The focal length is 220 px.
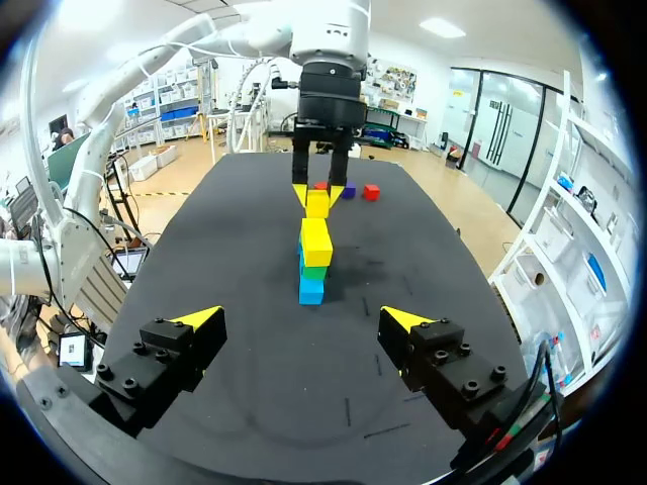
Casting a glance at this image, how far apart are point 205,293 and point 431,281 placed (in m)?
0.371

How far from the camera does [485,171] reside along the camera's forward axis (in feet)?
9.597

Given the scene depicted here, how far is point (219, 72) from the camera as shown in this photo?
301.7cm

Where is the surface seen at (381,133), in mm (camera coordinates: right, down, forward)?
(1477, -2090, 3875)

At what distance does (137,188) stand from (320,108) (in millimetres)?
2959

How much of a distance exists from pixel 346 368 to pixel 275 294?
14.2 centimetres

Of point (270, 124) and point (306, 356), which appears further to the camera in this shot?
point (270, 124)

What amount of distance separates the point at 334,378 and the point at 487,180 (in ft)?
14.590

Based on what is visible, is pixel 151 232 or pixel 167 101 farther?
pixel 167 101

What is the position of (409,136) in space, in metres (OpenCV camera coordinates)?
(2.238, -2.204, 4.044)

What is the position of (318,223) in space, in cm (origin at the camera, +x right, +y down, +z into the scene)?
(1.2, -1.5, 28.1)

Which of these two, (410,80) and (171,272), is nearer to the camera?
(171,272)

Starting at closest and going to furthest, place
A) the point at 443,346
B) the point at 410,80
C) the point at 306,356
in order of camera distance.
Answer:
the point at 443,346 → the point at 306,356 → the point at 410,80

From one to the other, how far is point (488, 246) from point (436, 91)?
159.23 inches

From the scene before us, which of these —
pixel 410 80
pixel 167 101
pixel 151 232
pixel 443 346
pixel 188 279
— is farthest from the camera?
pixel 410 80

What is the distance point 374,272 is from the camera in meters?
0.340

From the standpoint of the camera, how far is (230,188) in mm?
523

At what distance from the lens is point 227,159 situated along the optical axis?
2.247 feet

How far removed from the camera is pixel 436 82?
332.7 centimetres

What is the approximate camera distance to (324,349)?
0.236m

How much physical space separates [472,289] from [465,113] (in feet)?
16.539

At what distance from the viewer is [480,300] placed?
29.3 centimetres

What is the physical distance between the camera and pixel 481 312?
27.2cm
